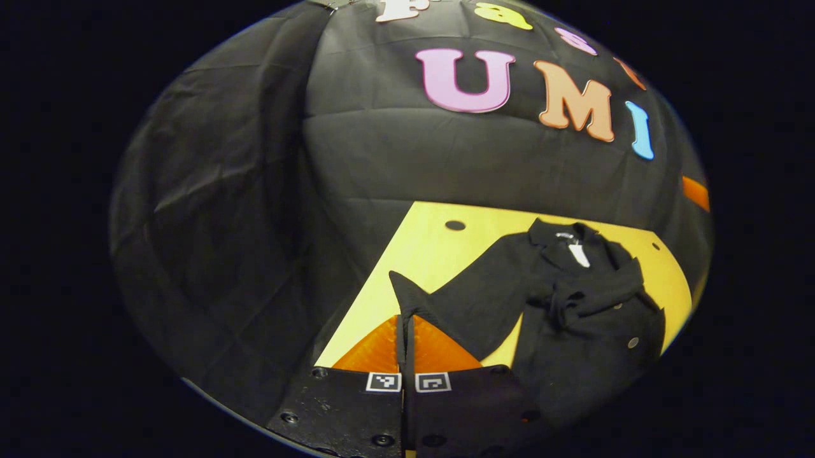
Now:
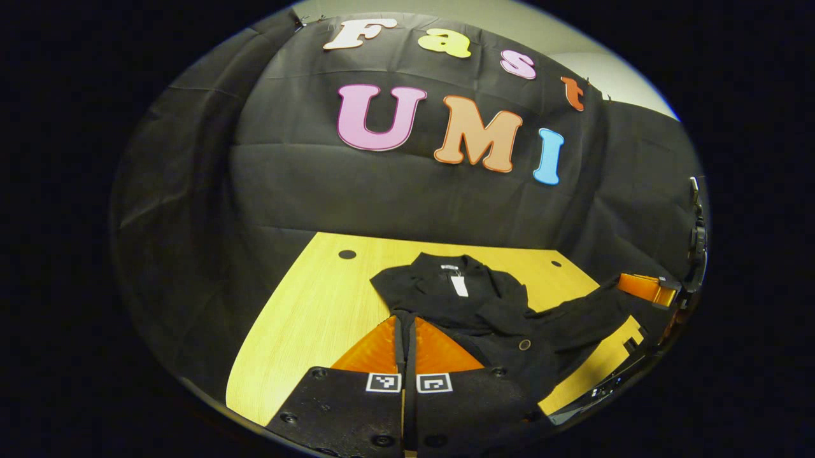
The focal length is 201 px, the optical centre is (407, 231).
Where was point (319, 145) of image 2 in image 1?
[409, 109]
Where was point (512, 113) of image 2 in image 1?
[599, 83]
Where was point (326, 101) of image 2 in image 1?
[404, 66]
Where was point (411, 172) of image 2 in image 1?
[515, 136]
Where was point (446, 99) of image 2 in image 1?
[536, 63]
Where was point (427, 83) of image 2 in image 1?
[508, 49]
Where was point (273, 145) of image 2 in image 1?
[353, 112]
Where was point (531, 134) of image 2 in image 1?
[621, 105]
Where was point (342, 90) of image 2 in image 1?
[420, 55]
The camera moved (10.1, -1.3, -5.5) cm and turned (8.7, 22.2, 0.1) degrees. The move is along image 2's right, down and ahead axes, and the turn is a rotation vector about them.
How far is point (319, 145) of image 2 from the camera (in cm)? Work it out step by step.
Same point in image 1: (409, 109)
Lens distortion: too large to triangulate
Depth ≈ 58.2 cm
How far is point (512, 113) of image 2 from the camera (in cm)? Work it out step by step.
Same point in image 1: (599, 83)
Lens distortion: too large to triangulate
Depth ≈ 56.6 cm
